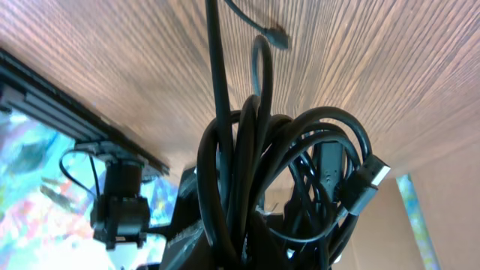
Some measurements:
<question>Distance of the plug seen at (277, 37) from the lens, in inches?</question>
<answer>9.1 inches.</answer>
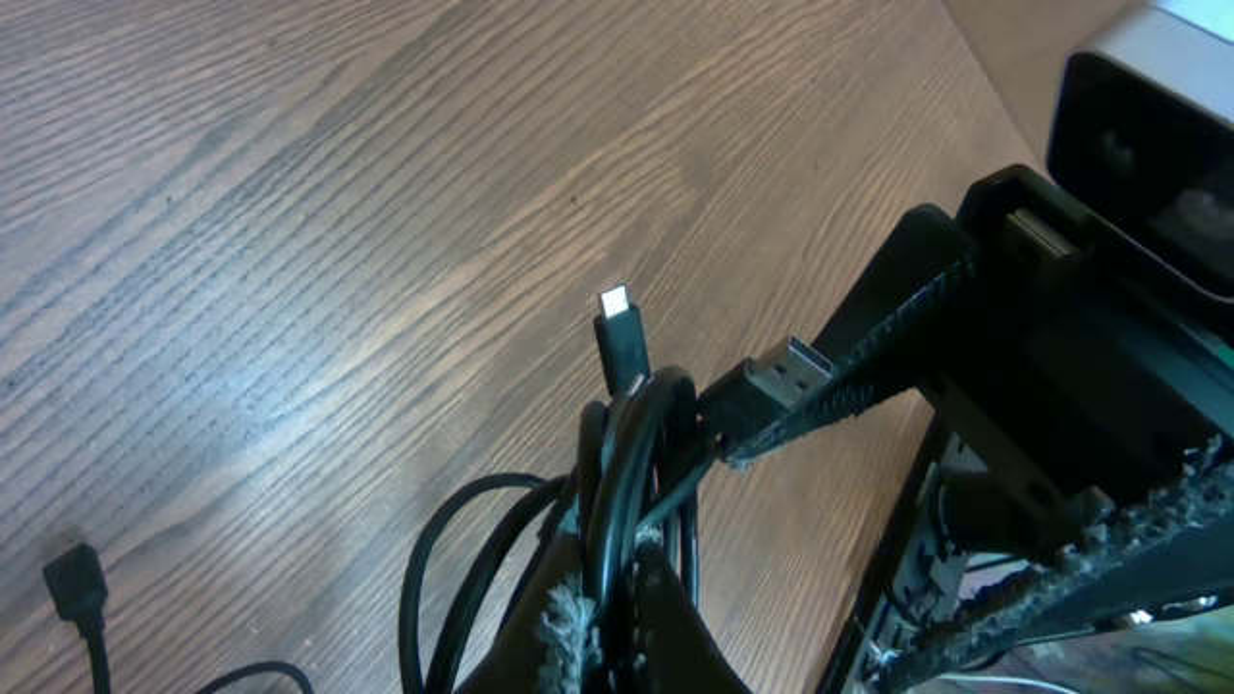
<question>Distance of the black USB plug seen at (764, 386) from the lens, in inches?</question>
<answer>5.8 inches.</answer>
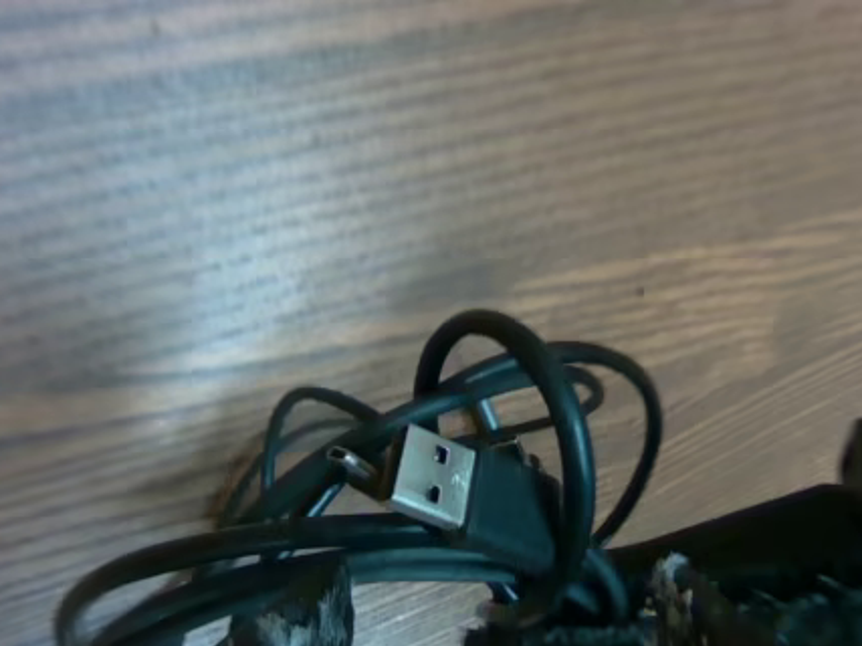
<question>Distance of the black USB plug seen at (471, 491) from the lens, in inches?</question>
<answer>4.8 inches.</answer>
